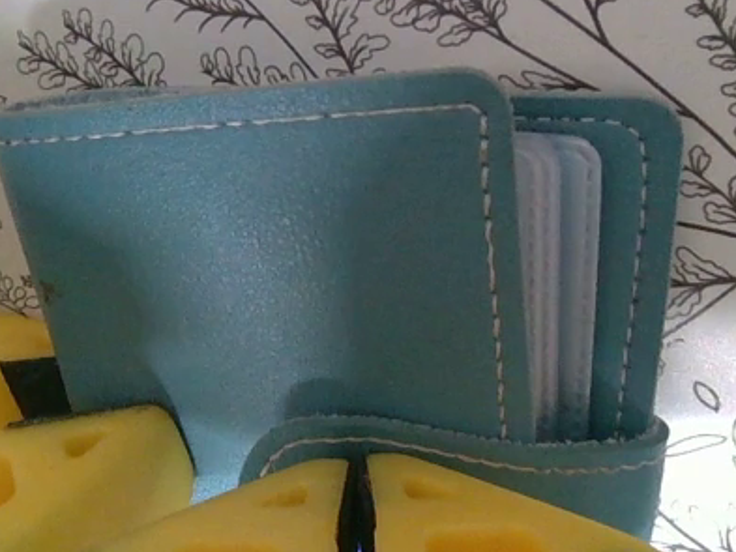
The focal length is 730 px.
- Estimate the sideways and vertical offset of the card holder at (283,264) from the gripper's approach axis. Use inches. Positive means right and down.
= (-0.3, -1.1)
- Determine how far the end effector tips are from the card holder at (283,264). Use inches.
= 1.2
